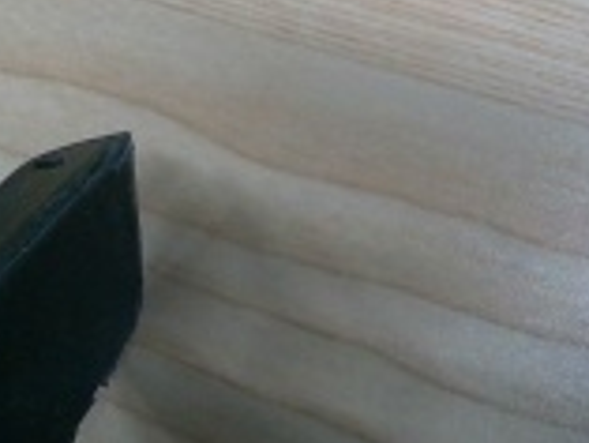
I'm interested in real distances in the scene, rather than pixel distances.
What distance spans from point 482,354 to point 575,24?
2.07 inches

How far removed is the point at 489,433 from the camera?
0.097 metres

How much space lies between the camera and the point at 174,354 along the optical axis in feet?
0.340

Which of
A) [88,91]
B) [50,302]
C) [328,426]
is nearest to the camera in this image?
[50,302]

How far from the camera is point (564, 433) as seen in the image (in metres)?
0.096

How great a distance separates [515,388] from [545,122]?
38 mm

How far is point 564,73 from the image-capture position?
0.375 ft

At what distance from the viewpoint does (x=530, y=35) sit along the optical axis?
0.384ft

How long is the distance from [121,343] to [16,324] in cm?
3.2

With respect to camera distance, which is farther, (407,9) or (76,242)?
(407,9)

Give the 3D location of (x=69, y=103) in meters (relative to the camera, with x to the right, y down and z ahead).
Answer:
(-0.032, -0.017, 0.119)

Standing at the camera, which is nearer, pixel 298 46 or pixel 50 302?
pixel 50 302

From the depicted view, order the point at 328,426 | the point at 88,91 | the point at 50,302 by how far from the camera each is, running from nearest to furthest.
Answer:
the point at 50,302
the point at 328,426
the point at 88,91

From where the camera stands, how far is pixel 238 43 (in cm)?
12.1

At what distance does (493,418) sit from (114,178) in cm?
5.2

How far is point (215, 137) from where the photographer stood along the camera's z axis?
4.53 inches

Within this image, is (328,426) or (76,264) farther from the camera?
(328,426)

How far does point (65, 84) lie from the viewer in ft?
0.395

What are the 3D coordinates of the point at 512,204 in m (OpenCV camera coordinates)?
(0.029, -0.002, 0.108)

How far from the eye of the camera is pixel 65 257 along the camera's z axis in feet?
0.242

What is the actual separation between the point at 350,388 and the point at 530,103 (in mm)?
47

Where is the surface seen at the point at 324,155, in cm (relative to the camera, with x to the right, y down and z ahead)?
(0.4, -0.9, 11.3)
